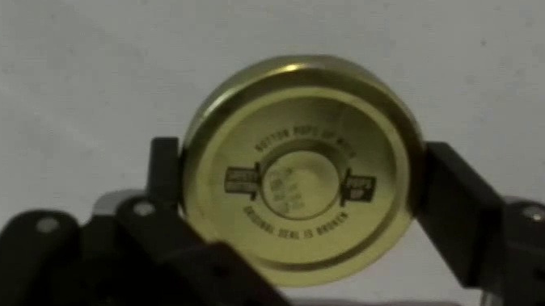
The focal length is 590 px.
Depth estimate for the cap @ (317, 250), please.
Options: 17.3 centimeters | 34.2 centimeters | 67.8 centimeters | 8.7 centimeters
17.3 centimeters

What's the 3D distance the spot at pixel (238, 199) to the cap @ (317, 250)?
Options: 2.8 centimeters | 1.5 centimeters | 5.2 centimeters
2.8 centimeters

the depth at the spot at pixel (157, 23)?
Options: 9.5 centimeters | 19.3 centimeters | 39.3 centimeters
19.3 centimeters

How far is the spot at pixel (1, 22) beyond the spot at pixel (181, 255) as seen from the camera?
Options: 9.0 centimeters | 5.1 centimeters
9.0 centimeters

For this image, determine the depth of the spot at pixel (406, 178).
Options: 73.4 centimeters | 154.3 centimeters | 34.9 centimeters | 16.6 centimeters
16.6 centimeters

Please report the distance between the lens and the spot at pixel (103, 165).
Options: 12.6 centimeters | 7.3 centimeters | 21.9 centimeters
21.9 centimeters

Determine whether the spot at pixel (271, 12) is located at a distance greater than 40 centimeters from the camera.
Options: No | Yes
No

